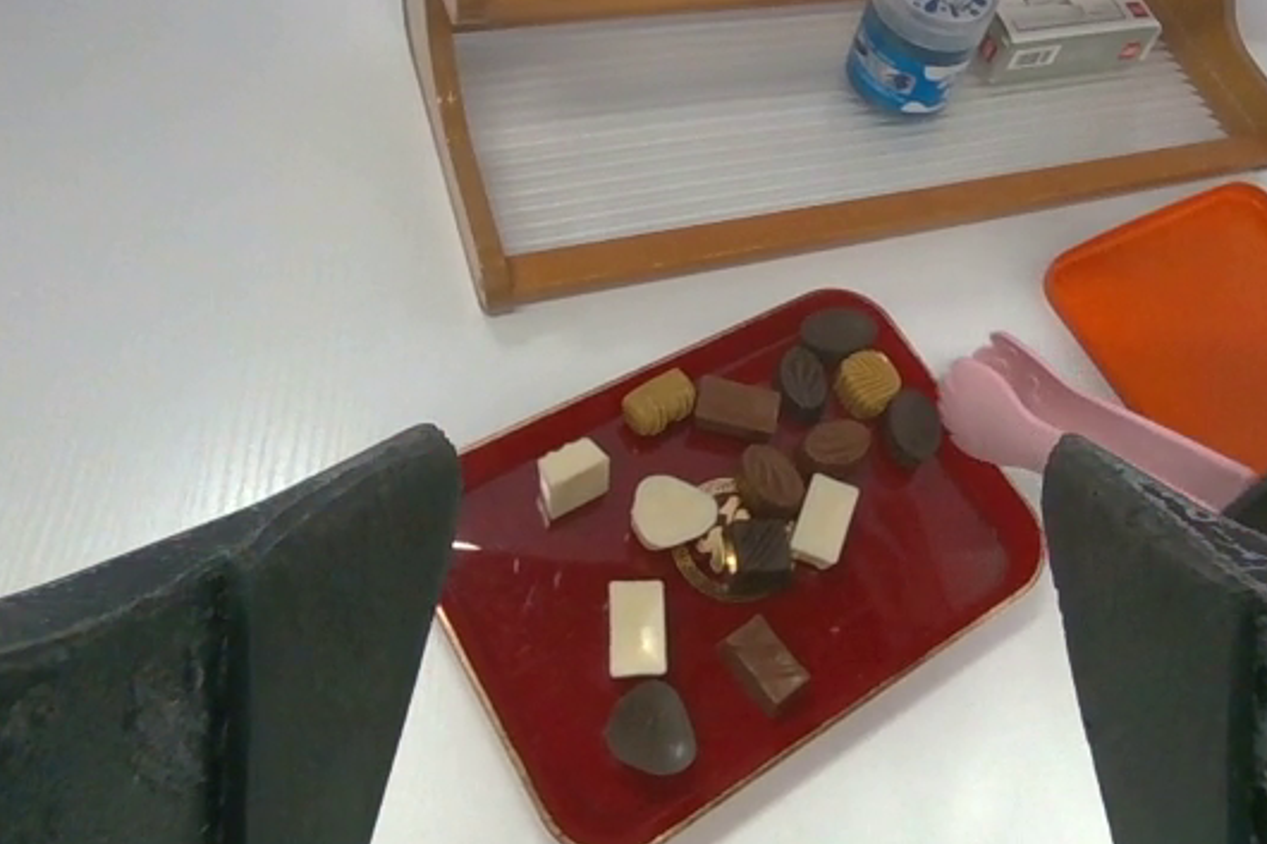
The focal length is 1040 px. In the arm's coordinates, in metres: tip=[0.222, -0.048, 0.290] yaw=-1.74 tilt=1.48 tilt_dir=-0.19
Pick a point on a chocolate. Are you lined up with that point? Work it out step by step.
Chocolate: pixel (766, 668)
Where the gripper would land if it went straight down: (584, 784)
Gap right in the picture ≈ 0.064 m
Gap up in the picture ≈ 0.043 m
Picture right, in the arm's axes = (cos(yaw), sin(yaw)) = (cos(-1.74), sin(-1.74)) = (-0.168, -0.986)
Picture up, in the arm's axes = (-sin(yaw), cos(yaw)) = (0.986, -0.168)
Move = gap right × picture right + gap up × picture up = 0.064 × (-0.168, -0.986) + 0.043 × (0.986, -0.168) = (0.032, -0.070) m
Target = tip + move = (0.222, -0.048) + (0.032, -0.070) = (0.254, -0.118) m
Distance to move = √(0.032² + (-0.070)²) = 0.077 m
Lined up (within 0.02 m)? 0.077 ≥ 0.02, so no
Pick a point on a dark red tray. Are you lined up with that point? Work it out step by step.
Dark red tray: pixel (943, 558)
Where the gripper would land if it went straight down: (584, 784)
Gap right in the picture ≈ 0.144 m
Gap up in the picture ≈ 0.101 m
Picture right, in the arm's axes = (cos(yaw), sin(yaw)) = (cos(-1.74), sin(-1.74)) = (-0.168, -0.986)
Picture up, in the arm's axes = (-sin(yaw), cos(yaw)) = (0.986, -0.168)
Move = gap right × picture right + gap up × picture up = 0.144 × (-0.168, -0.986) + 0.101 × (0.986, -0.168) = (0.075, -0.159) m
Target = tip + move = (0.222, -0.048) + (0.075, -0.159) = (0.297, -0.207) m
Distance to move = √(0.075² + (-0.159)²) = 0.176 m
Lined up (within 0.02 m)? 0.176 ≥ 0.02, so no
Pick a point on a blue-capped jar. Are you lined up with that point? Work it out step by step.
Blue-capped jar: pixel (928, 10)
Where the gripper would land if it went straight down: (584, 784)
Gap right in the picture ≈ 0.122 m
Gap up in the picture ≈ 0.356 m
Picture right, in the arm's axes = (cos(yaw), sin(yaw)) = (cos(-1.74), sin(-1.74)) = (-0.168, -0.986)
Picture up, in the arm's axes = (-sin(yaw), cos(yaw)) = (0.986, -0.168)
Move = gap right × picture right + gap up × picture up = 0.122 × (-0.168, -0.986) + 0.356 × (0.986, -0.168) = (0.331, -0.180) m
Target = tip + move = (0.222, -0.048) + (0.331, -0.180) = (0.553, -0.228) m
Distance to move = √(0.331² + (-0.180)²) = 0.377 m
Lined up (within 0.02 m)? 0.377 ≥ 0.02, so no
